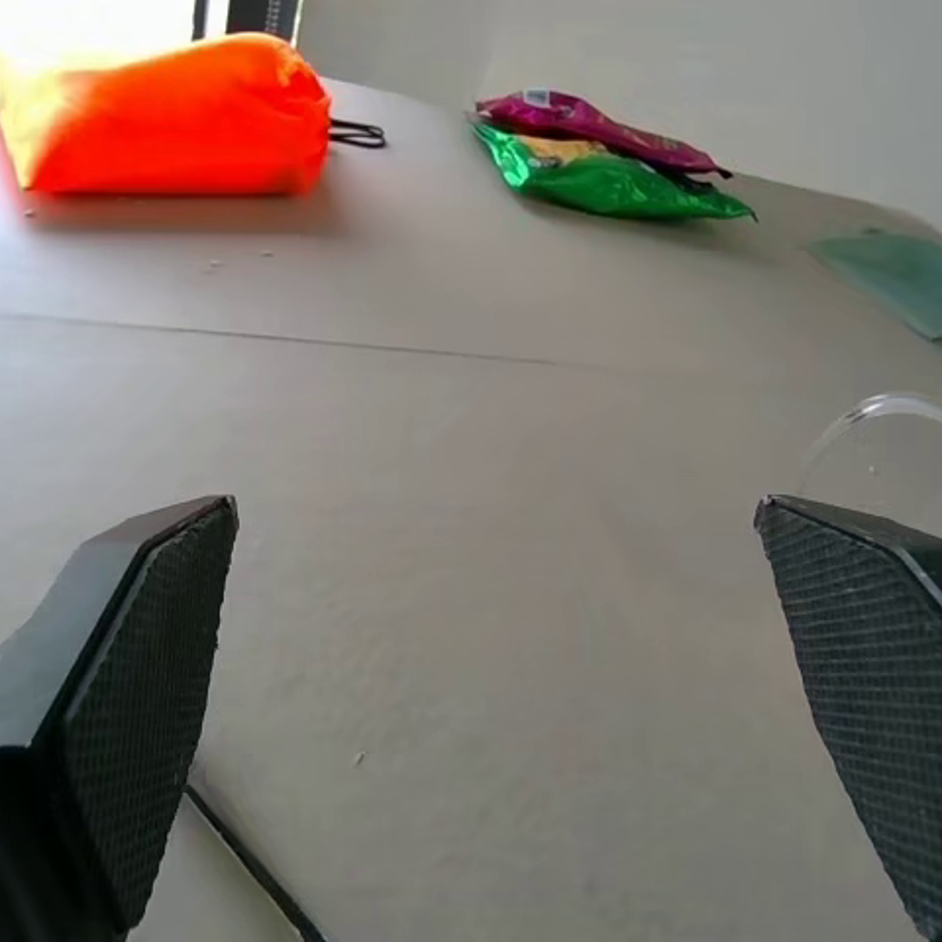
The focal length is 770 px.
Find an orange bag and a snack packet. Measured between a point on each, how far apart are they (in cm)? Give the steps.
Orange bag: pixel (222, 116), depth ≈ 36.3 cm
Snack packet: pixel (575, 175), depth ≈ 53.9 cm
Gap in the image plane ≈ 20.5 cm
Depth gap = 53.9 - 36.3 = 17.6 cm
Distance = √(gap in the image plane² + depth gap²) = √(20.5² + 17.6²) = 27.0 cm
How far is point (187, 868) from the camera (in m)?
0.14
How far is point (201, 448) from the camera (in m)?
0.23
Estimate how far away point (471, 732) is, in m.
0.18
